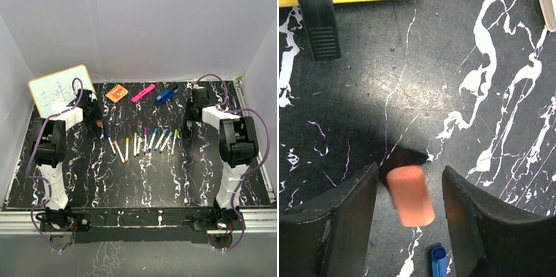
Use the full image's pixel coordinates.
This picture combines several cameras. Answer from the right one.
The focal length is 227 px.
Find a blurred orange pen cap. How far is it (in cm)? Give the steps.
Position in the image: (410, 195)
Edge pixels: (402, 166), (418, 226)
Span in the image = √((418 − 402)² + (226 − 166)²) = 62 px
Physical span ≈ 4.0 cm
Distance from the camera = focal length × physical span ÷ span in the image = 227 × 4.0 ÷ 62 = 14.6 cm
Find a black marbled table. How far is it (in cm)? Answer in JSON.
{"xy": [507, 144], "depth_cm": 17.7}
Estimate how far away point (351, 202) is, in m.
0.088
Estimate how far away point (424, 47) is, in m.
0.139
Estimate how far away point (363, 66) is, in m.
0.132
